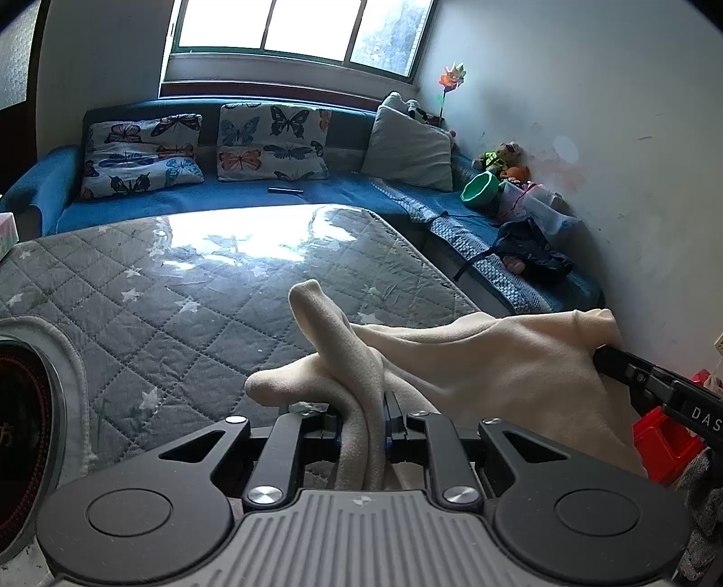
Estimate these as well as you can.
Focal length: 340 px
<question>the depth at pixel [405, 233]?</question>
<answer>161 centimetres</answer>
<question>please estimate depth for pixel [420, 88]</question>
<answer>242 centimetres</answer>
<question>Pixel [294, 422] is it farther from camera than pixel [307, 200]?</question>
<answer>no</answer>
